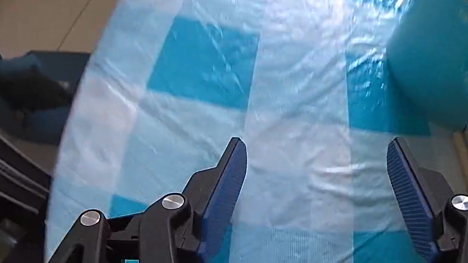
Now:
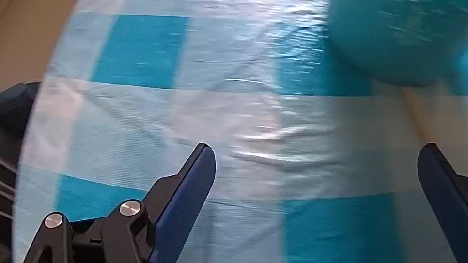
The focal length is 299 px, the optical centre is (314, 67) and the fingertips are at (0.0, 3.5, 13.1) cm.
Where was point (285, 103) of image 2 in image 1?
[357, 138]
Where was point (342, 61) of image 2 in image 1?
[404, 99]
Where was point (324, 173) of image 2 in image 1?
[388, 207]
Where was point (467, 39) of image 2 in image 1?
out of view
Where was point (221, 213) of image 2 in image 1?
[298, 244]
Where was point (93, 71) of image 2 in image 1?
[151, 79]
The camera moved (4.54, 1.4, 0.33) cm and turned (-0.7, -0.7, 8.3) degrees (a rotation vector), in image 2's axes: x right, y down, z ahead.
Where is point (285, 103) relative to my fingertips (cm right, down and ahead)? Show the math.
Match in image 1: (357, 138)
Lens distortion: small
With the camera's turn undone = (357, 138) rotated by (0.7, 0.7, -8.3) degrees = (370, 127)
Parallax in x = 370 - 285 = 85 px
Pixels from centre = 370 - 314 = 56 px
Depth = (focal length * move right - pixels from centre * move ahead) / parallax = (299 * 4.54 - 56 * 0.33) / 85 = (1357.46 - 18.48) / 85 = 1338.98 / 85 = 15.8 cm
Right of the camera = (x - centre x) * depth / focal length = (285 - 314) * 15.8 / 299 = -1.5 cm
Down from the camera = (y - centre y) * depth / focal length = (103 - 67) * 15.8 / 299 = 1.9 cm
Offset = (right, down, depth) - fingertips = (-1.5, 1.9, 15.8) - (0.0, 3.5, 13.1) = (-1.5, -1.6, 2.7) cm
Between the fingers? no
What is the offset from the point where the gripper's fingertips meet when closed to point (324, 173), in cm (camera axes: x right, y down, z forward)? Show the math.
Match in image 1: (388, 207)
Lens distortion: too large to triangulate
Estimated depth: about 13.5 cm
Right of the camera: about 0.5 cm
Down from the camera: about 5.0 cm
Offset = (right, down, depth) - fingertips = (0.5, 5.0, 13.5) - (0.0, 3.5, 13.1) = (0.5, 1.5, 0.4) cm
Between the fingers? maybe
